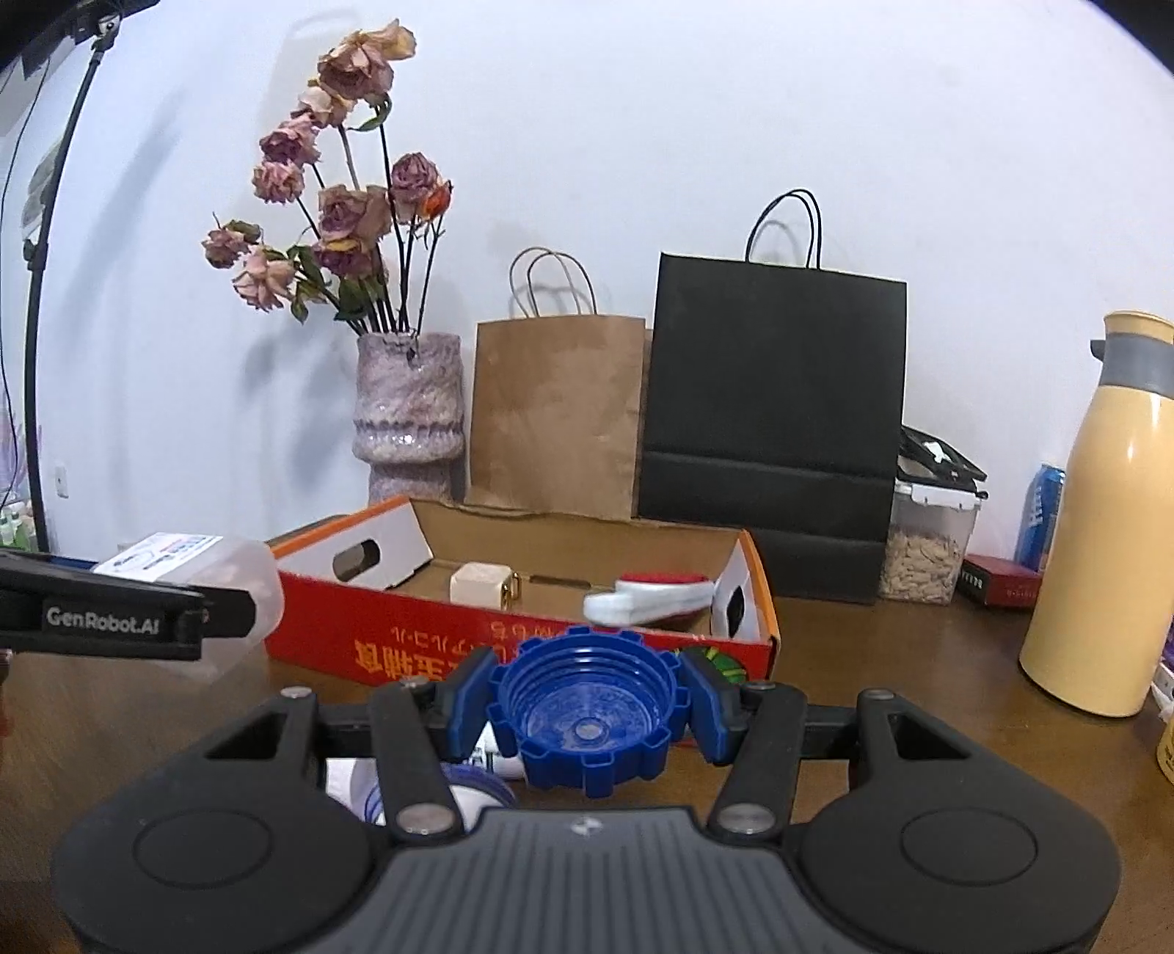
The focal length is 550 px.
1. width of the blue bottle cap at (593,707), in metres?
Around 0.044m across.
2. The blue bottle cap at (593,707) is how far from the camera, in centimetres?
Somewhere near 12.9cm.
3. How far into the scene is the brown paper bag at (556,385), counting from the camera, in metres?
0.572m from the camera.
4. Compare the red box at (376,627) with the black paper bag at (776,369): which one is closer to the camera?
The red box is in front.
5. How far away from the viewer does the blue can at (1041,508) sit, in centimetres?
The camera is 49.7cm from the blue can at (1041,508).
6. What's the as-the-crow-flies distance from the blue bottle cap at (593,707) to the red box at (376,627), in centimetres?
Roughly 20.8cm.
